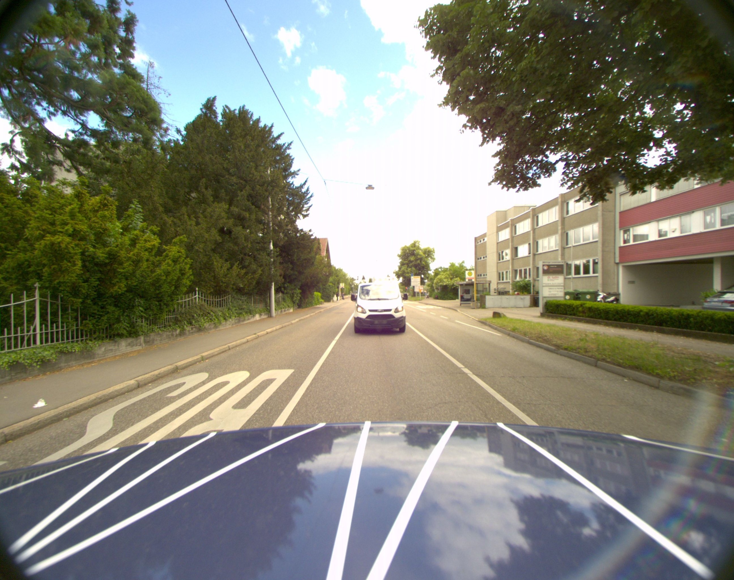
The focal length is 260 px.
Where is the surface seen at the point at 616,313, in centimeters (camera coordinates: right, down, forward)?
(1003, 83, 1042)

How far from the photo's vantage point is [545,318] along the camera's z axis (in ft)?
47.4

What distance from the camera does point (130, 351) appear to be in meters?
6.58

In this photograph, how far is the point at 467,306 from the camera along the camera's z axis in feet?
91.9

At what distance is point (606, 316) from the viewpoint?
1084cm

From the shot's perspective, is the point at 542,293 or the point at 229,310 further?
the point at 542,293

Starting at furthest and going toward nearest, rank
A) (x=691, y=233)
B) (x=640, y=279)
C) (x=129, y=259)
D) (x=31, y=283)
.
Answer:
(x=640, y=279) → (x=691, y=233) → (x=129, y=259) → (x=31, y=283)

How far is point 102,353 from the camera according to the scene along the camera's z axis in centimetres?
590

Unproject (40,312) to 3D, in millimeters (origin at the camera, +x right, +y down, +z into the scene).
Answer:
(-6389, 385, 5024)

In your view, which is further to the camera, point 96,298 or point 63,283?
point 96,298

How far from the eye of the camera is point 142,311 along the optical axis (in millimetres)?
6911

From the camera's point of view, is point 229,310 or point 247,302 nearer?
point 229,310

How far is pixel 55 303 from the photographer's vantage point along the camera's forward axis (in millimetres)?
5106

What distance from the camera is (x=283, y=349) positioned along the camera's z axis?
7.99 metres

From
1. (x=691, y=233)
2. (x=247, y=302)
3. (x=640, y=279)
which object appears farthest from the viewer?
(x=640, y=279)

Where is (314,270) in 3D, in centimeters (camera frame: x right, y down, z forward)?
(-472, -200, 2249)

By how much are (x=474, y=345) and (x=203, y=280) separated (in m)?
10.0

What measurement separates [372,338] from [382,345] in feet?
4.98

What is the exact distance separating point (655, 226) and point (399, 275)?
1893 inches

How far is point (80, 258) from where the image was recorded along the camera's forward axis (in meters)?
5.32

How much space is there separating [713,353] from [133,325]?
15.1 meters

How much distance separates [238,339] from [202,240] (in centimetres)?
388

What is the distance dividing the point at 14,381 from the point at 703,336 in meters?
16.6
